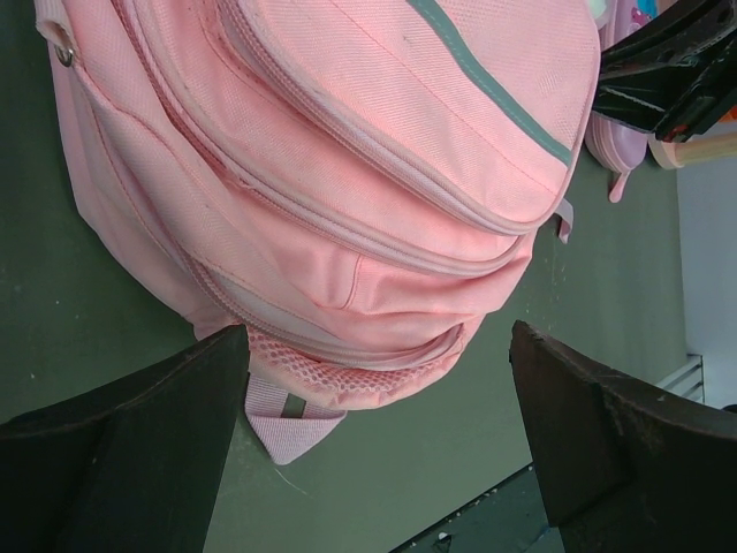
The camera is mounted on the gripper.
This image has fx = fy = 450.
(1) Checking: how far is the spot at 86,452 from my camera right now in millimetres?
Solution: around 68mm
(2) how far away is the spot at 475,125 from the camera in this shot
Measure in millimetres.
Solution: around 192mm
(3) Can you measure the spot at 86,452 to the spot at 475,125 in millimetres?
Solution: around 178mm
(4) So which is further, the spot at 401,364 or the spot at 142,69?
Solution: the spot at 401,364
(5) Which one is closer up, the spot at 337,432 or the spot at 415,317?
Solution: the spot at 415,317
